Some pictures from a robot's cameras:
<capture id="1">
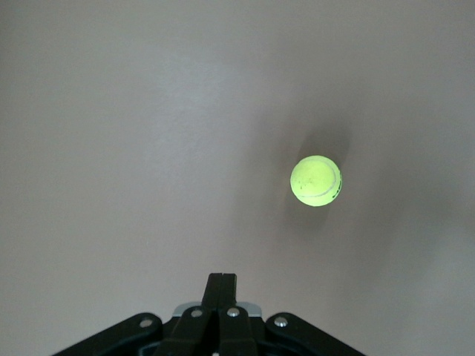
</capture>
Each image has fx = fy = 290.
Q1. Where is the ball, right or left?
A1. right

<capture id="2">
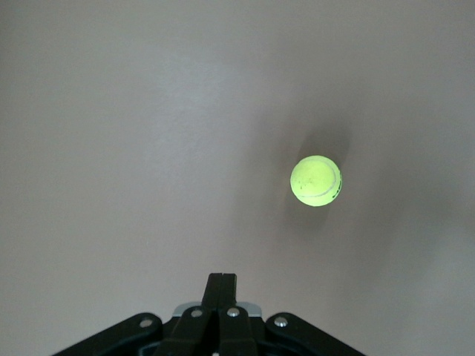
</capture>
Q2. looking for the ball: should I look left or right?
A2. right

